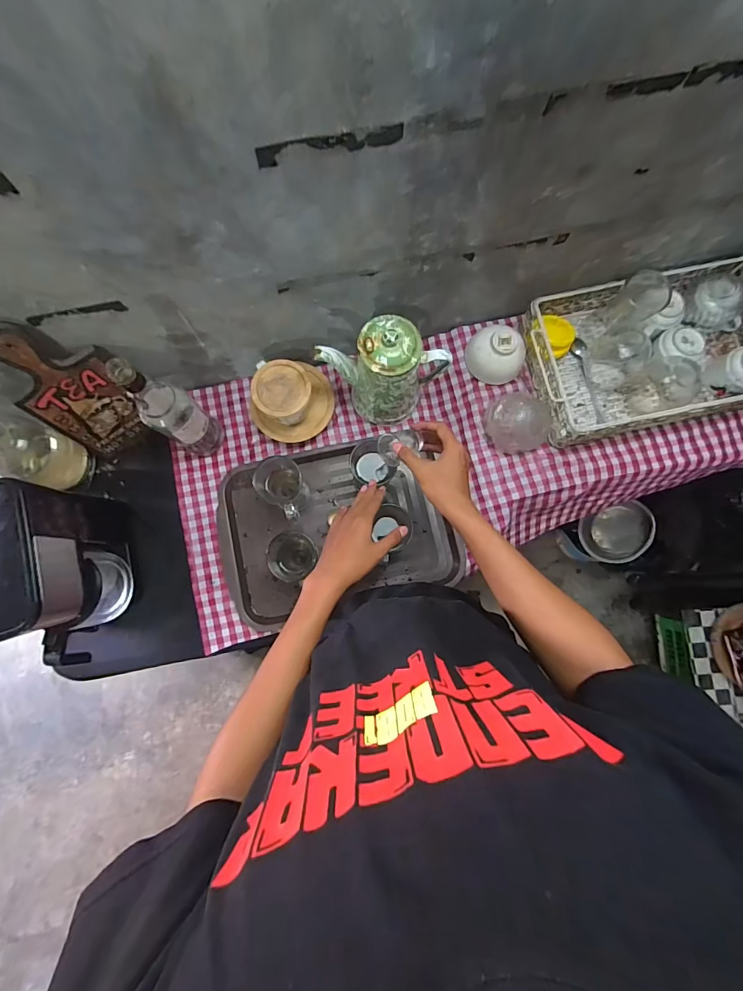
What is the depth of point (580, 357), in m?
0.759
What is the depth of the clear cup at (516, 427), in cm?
72.9
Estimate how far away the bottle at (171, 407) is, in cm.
65.2
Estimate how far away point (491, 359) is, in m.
0.729
